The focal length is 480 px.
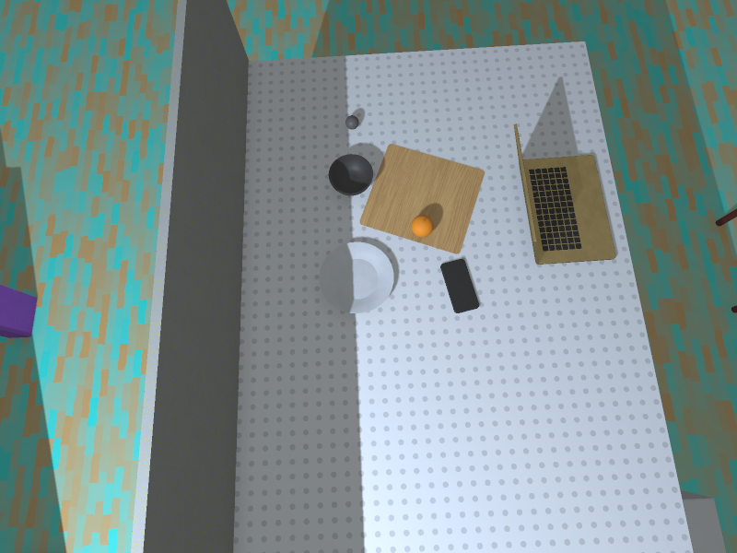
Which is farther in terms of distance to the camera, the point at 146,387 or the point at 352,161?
the point at 352,161

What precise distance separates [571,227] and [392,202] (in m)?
0.528

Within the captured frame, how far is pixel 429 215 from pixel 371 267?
0.784ft

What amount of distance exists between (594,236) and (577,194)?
0.140m

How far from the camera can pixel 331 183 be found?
1428 millimetres

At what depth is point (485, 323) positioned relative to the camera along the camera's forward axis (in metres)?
1.349

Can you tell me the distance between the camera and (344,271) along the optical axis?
4.595 feet

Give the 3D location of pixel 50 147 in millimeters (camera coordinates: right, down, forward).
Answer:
(-1508, -609, 2288)

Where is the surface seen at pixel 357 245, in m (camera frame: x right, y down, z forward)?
(-0.031, -0.090, 1.406)

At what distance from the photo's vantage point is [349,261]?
4.623ft

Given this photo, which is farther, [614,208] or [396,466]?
[614,208]

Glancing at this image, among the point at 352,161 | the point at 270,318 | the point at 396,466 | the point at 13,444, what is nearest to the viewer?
the point at 396,466

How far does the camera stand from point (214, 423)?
1122 millimetres

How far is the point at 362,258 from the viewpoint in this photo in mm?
1409

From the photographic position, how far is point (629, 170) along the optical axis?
2160 millimetres

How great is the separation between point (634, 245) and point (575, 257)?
0.871 m

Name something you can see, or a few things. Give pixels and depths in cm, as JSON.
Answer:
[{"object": "bowl", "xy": [350, 174], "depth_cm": 148.9}, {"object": "phone", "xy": [460, 286], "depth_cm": 137.3}, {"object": "laptop", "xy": [565, 208], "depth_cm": 142.5}, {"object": "plate", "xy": [356, 277], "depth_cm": 139.4}]

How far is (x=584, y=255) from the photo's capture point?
1383 mm
